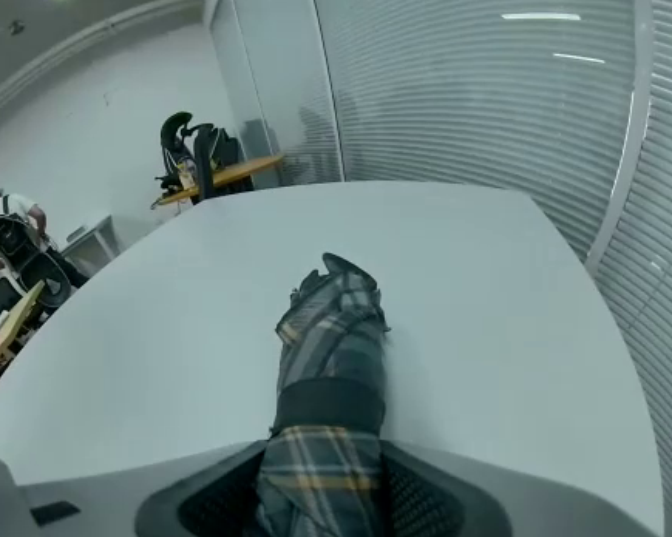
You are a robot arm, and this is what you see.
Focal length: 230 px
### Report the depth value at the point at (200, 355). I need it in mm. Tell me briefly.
182 millimetres from the camera.

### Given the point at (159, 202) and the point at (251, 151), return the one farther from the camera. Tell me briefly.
the point at (251, 151)

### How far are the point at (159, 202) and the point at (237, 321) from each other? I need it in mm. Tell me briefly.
That's roughly 1562 millimetres.

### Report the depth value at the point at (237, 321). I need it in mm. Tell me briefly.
Roughly 215 millimetres from the viewpoint.

